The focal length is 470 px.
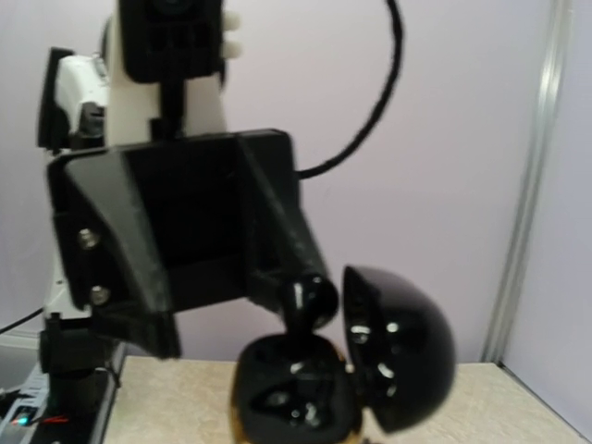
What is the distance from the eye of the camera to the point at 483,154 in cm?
85.6

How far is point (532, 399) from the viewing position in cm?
75.9

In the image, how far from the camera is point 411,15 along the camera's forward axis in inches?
30.12

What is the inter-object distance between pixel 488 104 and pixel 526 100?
0.301 feet

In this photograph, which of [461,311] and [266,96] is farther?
[461,311]

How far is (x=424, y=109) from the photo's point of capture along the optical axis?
0.811 meters

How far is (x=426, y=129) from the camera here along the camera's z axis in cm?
82.0

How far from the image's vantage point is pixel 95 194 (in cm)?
13.8

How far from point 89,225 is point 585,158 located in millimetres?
858

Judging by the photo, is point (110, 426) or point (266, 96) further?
point (266, 96)

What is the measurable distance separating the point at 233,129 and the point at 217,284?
59.1 cm

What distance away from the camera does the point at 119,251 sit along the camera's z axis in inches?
4.87

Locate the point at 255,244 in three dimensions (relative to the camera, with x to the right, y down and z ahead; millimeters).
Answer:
(-13, 8, 175)

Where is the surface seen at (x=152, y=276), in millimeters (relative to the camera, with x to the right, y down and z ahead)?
(-35, 13, 115)

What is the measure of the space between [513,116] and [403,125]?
239 millimetres

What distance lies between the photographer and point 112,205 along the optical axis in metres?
0.135

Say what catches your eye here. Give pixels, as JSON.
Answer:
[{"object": "case", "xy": [296, 398]}]

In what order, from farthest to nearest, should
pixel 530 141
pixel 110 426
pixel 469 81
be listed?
pixel 530 141
pixel 469 81
pixel 110 426
